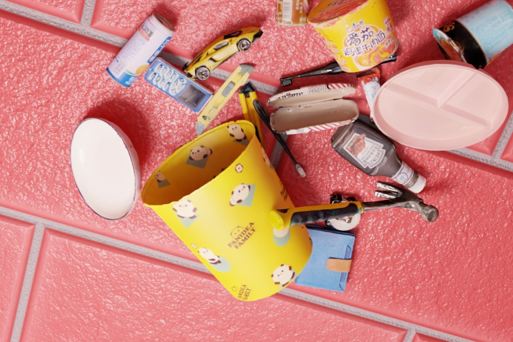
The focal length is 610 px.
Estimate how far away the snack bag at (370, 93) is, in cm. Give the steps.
Edges: (356, 75), (371, 115)
True span ≈ 7.8 cm
Apparent span = √((371 - 356)² + (115 - 75)²) = 43 px
Distance from the camera = focal length × true span / apparent span = 610 × 7.8 / 43 = 110.7 cm
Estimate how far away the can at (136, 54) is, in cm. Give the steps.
Edges: (165, 18), (115, 80)
True span ≈ 14.0 cm
Apparent span = √((165 - 115)² + (80 - 18)²) = 80 px
Distance from the camera = focal length × true span / apparent span = 610 × 14.0 / 80 = 106.8 cm
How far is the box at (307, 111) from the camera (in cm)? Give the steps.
Edges: (269, 117), (356, 104)
True span ≈ 15.7 cm
Apparent span = √((356 - 269)² + (117 - 104)²) = 88 px
Distance from the camera = focal length × true span / apparent span = 610 × 15.7 / 88 = 108.8 cm
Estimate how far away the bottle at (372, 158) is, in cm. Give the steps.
Edges: (348, 123), (415, 193)
True span ≈ 18.0 cm
Apparent span = √((415 - 348)² + (193 - 123)²) = 97 px
Distance from the camera = focal length × true span / apparent span = 610 × 18.0 / 97 = 113.2 cm
